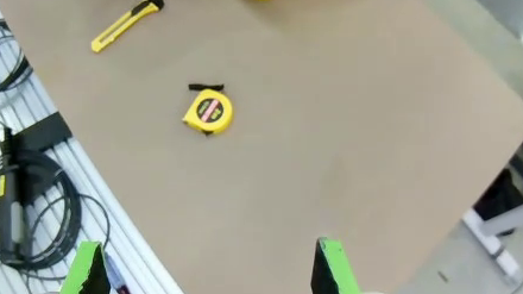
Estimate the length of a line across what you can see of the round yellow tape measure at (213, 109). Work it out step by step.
Real size ≈ 6.3 cm
Opposite edges: (190, 108), (232, 110)
Size in pixels = sqrt((232 - 190)^2 + (110 - 108)^2) = 42 px
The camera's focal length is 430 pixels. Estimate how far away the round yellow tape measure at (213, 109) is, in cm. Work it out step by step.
Distance from the camera = focal length * real size / size in pixels = 430 * 6.3 / 42 = 64.5 cm
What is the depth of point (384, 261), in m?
0.502
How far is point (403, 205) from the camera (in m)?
0.522
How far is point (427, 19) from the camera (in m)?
0.610
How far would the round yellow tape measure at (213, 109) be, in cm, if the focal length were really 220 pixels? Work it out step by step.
Distance from the camera = focal length * real size / size in pixels = 220 * 6.3 / 42 = 33.0 cm
